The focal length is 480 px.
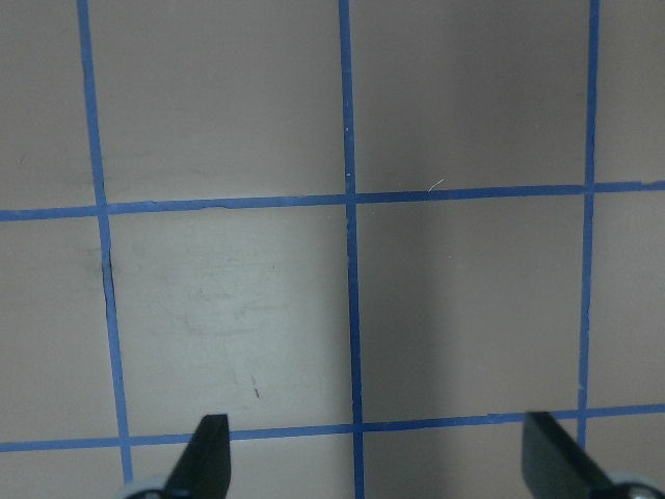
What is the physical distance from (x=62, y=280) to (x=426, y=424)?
0.398 m

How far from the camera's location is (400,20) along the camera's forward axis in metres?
0.457

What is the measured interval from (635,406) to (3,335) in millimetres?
661

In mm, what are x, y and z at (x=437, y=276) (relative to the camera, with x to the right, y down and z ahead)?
(103, 28, 490)

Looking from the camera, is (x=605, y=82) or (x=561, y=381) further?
(x=561, y=381)

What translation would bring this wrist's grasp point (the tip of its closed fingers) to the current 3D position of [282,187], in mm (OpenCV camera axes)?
(-66, -118, 311)

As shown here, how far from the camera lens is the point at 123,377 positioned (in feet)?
1.599

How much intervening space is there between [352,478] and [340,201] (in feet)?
0.969

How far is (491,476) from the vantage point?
52.0 centimetres

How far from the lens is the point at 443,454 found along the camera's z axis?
514 mm

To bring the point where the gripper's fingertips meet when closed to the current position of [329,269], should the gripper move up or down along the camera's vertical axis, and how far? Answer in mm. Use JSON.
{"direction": "up", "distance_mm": 37}

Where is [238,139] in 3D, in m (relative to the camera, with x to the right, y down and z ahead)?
(-0.095, -0.105, 0.464)

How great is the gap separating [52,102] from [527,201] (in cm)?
47.0

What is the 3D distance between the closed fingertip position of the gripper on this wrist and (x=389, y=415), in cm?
36.7

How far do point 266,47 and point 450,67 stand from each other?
0.581 ft

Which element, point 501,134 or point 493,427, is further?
point 493,427

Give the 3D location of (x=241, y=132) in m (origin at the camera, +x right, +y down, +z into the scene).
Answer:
(-0.092, -0.112, 0.463)

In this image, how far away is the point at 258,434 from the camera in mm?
502

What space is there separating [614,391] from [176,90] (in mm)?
546

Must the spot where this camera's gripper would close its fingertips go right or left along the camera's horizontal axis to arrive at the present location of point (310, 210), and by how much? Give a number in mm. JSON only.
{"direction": "left", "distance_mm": 38}

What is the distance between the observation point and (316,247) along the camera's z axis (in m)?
0.480

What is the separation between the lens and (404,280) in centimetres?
48.9

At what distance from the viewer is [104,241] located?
47.0cm

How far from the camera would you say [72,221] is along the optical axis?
18.33 inches
